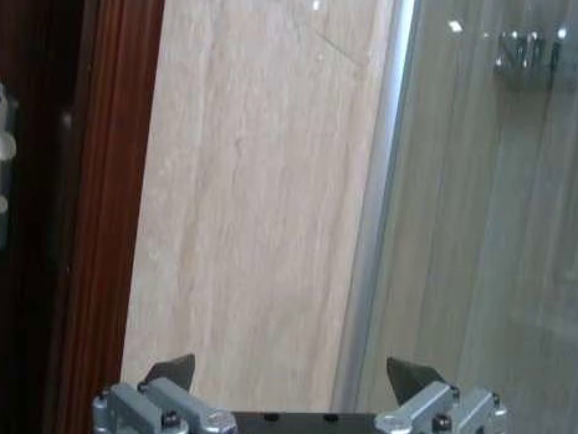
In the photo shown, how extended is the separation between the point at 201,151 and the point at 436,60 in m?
0.48

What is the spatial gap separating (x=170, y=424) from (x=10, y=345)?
427 mm

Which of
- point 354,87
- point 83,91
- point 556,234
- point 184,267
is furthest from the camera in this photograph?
point 354,87

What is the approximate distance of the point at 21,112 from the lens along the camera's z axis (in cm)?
42.8

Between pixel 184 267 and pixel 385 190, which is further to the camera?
pixel 385 190

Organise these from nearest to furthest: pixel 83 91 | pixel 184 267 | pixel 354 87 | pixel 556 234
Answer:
1. pixel 83 91
2. pixel 184 267
3. pixel 556 234
4. pixel 354 87

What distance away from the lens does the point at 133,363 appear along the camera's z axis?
0.47 meters

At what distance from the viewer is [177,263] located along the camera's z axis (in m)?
0.50

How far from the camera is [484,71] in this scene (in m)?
0.70

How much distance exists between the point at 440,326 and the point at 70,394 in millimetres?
571

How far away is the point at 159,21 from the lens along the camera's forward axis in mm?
424

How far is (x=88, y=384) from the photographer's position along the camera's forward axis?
0.41 meters

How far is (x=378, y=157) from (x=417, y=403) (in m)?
0.67

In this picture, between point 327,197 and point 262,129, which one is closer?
point 262,129

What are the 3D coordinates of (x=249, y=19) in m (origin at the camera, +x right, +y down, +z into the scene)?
(-0.053, -0.193, 0.534)

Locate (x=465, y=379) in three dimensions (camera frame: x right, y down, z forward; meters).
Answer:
(0.289, 0.202, 0.672)

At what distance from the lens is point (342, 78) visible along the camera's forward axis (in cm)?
69.4

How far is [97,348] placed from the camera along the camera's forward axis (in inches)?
16.36

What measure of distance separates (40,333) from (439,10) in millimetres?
743

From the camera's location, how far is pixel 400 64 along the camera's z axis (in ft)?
2.57

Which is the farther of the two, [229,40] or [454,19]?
[454,19]

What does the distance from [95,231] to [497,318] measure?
59.5cm

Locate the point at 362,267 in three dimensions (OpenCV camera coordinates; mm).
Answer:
(139, 74, 782)
